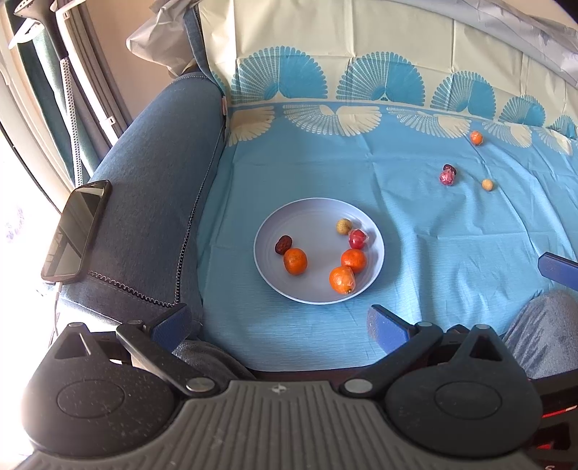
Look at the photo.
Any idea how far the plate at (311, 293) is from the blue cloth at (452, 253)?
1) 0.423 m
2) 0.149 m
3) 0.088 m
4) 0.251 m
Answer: 4)
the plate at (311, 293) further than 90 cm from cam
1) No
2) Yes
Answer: 1)
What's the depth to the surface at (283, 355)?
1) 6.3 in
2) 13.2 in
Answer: 2)
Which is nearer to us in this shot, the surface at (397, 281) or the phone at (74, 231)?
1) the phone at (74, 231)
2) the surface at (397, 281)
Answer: 1)
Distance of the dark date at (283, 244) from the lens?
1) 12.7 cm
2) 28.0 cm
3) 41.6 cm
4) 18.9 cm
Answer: 3)
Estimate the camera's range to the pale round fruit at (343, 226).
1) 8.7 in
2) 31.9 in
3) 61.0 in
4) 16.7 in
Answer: 4)
